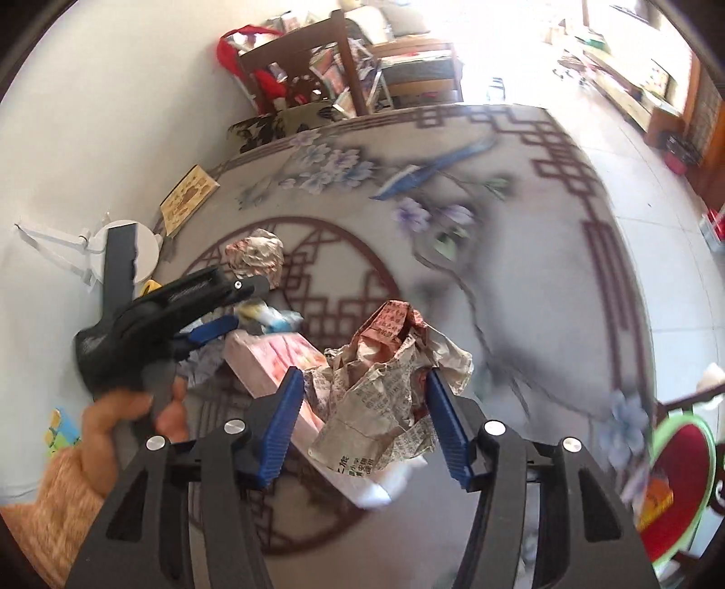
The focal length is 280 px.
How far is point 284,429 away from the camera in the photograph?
86 millimetres

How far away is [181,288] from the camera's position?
0.513 ft

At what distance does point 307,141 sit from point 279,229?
0.708 feet

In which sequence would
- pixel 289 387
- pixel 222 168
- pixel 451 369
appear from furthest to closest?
pixel 222 168, pixel 451 369, pixel 289 387

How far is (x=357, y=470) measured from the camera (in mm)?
113

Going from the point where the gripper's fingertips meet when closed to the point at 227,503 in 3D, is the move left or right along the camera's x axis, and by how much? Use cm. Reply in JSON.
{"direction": "left", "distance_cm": 3.1}

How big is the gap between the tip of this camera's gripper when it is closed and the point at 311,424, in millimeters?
59

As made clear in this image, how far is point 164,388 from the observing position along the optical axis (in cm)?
14.9

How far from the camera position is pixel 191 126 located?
0.61 meters

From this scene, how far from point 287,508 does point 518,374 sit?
0.778 feet

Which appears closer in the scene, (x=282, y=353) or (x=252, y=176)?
(x=282, y=353)

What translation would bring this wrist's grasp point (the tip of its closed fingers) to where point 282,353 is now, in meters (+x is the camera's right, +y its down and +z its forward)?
(-0.063, 0.001, 0.078)

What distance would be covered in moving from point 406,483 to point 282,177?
447 millimetres

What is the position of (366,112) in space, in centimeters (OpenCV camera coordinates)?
(1.1, -58.5, 69.9)

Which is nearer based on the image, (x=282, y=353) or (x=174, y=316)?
(x=174, y=316)

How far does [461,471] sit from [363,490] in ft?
0.33

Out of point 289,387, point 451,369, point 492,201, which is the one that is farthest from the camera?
point 492,201

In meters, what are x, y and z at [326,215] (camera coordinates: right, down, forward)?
(-0.046, -0.112, 0.333)

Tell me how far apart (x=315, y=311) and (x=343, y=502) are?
185 millimetres

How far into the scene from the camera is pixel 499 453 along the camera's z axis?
6.1 centimetres

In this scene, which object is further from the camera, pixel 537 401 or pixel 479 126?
pixel 479 126

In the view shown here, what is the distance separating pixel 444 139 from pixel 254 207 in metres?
0.30

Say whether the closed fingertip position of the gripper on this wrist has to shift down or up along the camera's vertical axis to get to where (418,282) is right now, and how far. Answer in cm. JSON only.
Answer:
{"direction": "up", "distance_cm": 5.8}

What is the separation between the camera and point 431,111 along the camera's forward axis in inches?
14.66

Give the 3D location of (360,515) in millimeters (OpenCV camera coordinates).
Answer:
(-3, 175, 184)

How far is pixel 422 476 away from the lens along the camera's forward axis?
185 mm

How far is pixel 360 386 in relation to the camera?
11.5 centimetres
